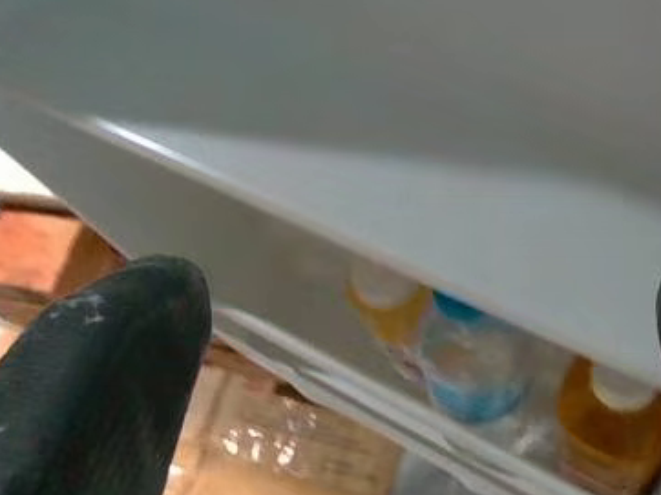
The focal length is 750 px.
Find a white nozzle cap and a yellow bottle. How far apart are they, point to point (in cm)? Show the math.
White nozzle cap: at (627, 395), depth ≈ 36.9 cm
Yellow bottle: at (391, 304), depth ≈ 42.9 cm
Gap in the image plane ≈ 12.4 cm
Depth gap = 42.9 - 36.9 = 6.0 cm
Distance = √(gap in the image plane² + depth gap²) = √(12.4² + 6.0²) = 13.8 cm
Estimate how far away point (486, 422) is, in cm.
43.2
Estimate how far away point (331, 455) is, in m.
0.806
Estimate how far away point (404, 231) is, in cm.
26.3
